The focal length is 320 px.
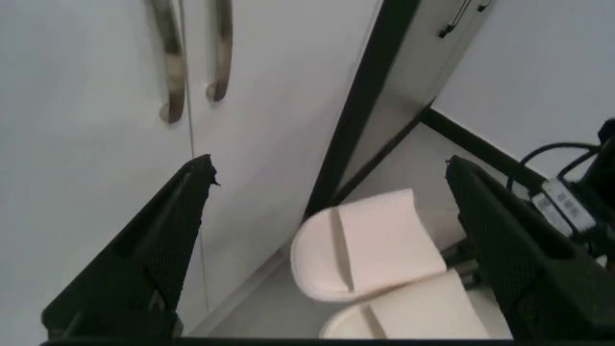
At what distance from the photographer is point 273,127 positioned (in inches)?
15.31

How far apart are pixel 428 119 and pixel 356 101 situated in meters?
1.047

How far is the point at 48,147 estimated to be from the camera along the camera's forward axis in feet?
0.597

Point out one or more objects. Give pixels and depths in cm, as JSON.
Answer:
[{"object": "handles", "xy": [175, 70], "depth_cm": 22.3}]

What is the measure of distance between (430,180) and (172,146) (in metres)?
1.188

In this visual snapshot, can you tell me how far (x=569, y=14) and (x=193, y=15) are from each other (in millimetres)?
1220

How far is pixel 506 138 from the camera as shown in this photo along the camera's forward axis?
122.9 cm

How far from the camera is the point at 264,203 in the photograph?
18.44 inches

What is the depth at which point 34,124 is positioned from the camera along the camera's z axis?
0.171 m

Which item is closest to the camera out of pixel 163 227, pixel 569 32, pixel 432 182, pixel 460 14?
pixel 163 227

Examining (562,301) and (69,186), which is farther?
(69,186)

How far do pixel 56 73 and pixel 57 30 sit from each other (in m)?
0.023

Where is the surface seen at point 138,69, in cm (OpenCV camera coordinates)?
(-11.1, -7.2, 20.8)

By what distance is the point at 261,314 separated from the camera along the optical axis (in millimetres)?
824

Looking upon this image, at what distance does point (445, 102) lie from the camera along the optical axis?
133.9 cm

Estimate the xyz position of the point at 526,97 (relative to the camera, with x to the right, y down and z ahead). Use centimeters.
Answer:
(81.3, -29.1, 112.1)

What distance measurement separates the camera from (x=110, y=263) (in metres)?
0.075

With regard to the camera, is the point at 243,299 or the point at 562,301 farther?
the point at 243,299
